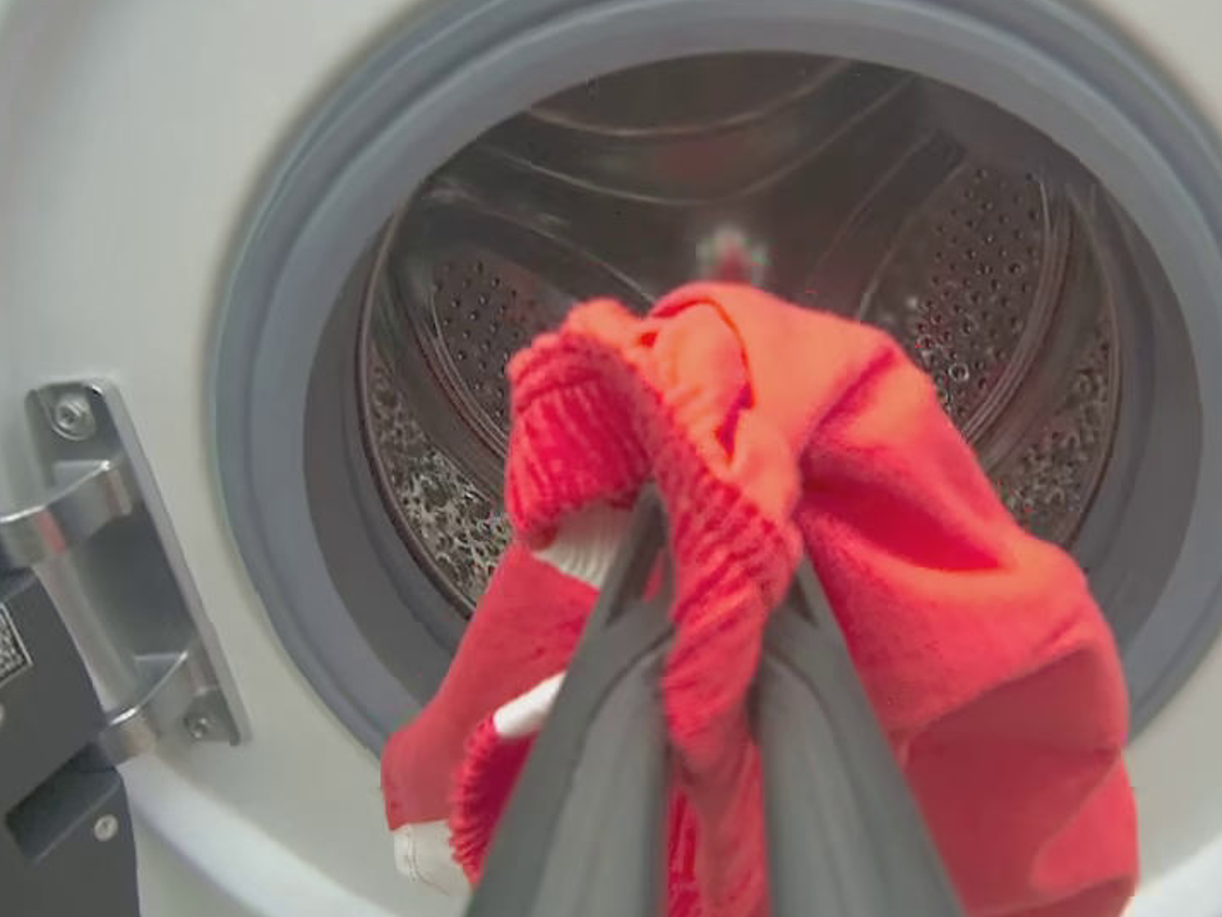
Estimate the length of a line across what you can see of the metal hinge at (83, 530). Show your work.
Real size: about 12.2 cm
Edge pixels: (31, 393), (164, 742)
Apparent size = sqrt((164 - 31)^2 + (742 - 393)^2) = 373 px
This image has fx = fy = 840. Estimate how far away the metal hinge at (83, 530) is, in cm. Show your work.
Distance = focal length * real size / apparent size = 840 * 12.2 / 373 = 27.5 cm
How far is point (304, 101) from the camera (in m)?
0.222
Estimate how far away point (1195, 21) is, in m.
0.205
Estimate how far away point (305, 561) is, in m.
0.288
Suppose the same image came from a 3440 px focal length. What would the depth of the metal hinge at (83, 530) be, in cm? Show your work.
Distance = focal length * real size / apparent size = 3440 * 12.2 / 373 = 112.5 cm
